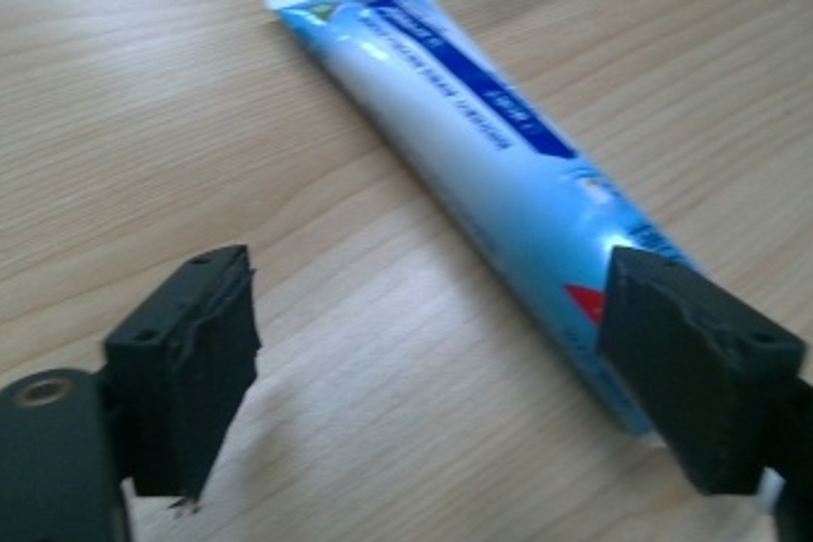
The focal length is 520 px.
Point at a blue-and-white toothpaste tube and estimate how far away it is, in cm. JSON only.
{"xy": [545, 217], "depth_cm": 13.0}
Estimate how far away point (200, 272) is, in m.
0.091
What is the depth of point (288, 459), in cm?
12.9
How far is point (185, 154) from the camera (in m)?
0.165
